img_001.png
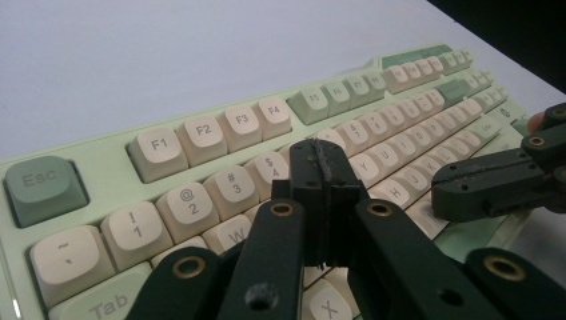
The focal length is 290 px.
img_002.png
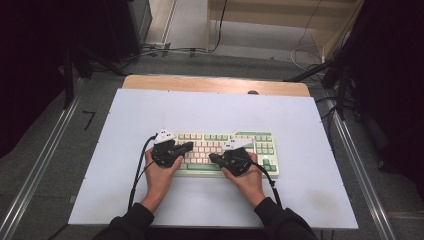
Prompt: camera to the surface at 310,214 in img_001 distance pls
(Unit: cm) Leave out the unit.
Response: 7.7

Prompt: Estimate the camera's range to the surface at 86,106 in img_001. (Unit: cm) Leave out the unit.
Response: 15.8

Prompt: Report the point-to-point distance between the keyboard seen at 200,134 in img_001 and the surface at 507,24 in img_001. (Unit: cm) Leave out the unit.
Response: 56.8

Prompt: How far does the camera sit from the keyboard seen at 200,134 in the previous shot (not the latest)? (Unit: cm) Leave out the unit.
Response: 12.0

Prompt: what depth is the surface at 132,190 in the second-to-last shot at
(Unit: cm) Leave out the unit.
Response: 10.7

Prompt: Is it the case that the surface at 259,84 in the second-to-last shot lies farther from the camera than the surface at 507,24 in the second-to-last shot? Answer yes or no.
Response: no

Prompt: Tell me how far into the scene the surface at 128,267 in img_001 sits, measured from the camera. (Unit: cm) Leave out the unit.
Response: 9.1

